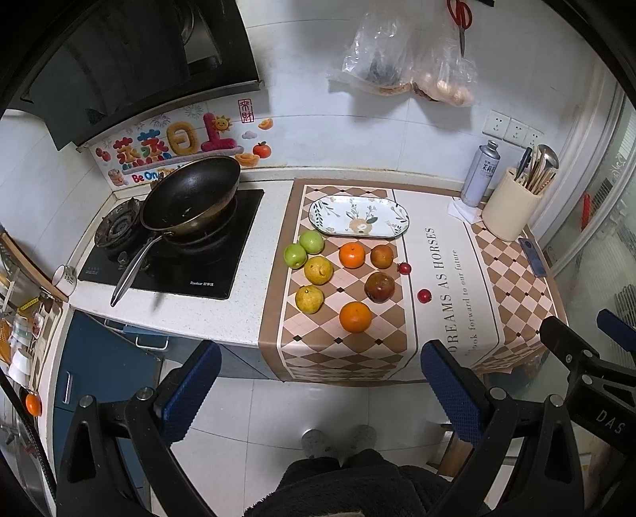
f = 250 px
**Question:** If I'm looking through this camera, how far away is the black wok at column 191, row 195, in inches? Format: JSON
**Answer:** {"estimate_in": 26}

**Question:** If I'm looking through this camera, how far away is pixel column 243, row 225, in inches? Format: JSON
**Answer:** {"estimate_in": 26}

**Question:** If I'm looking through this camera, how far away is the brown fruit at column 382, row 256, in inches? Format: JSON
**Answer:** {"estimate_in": 22}

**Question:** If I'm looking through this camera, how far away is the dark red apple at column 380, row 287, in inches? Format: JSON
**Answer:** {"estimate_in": 19}

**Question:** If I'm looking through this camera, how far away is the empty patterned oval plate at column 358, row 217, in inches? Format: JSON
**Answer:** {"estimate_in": 26}

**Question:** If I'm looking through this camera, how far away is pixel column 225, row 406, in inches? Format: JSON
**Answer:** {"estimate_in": 42}

